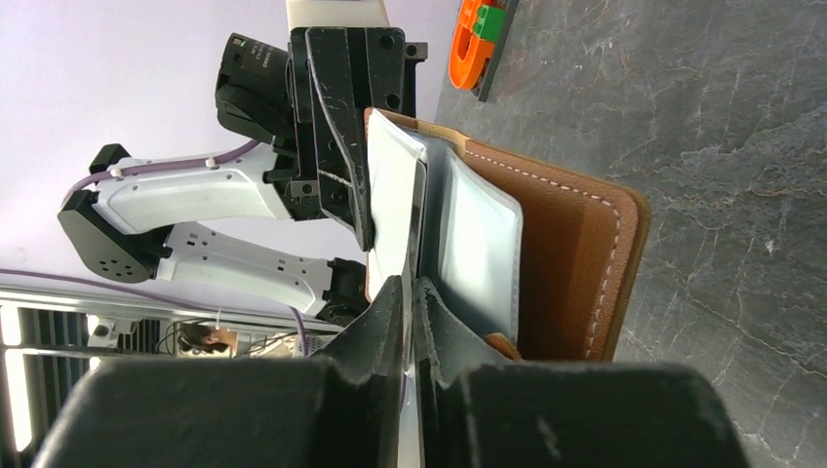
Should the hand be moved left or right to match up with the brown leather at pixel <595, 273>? right
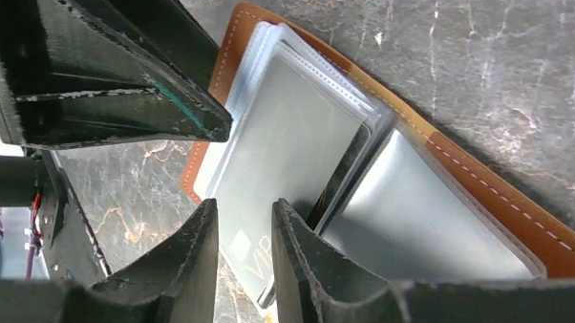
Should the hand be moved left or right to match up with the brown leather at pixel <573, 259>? right
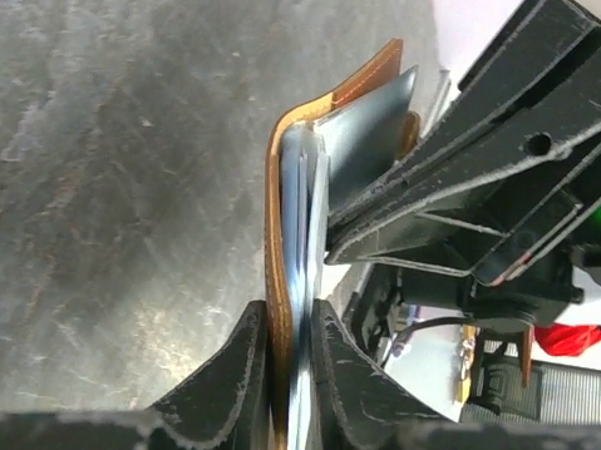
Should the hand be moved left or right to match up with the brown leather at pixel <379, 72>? right
